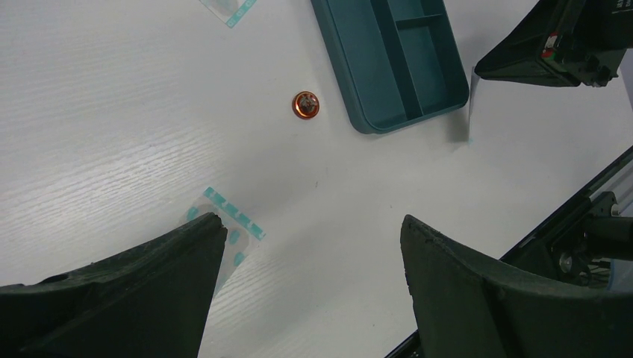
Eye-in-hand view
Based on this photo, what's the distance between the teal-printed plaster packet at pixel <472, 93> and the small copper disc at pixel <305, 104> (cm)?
22.9 cm
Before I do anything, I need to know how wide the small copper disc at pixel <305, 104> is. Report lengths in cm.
2.6 cm
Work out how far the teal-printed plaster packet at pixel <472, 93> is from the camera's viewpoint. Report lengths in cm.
40.2 cm
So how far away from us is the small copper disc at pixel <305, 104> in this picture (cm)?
30.6 cm
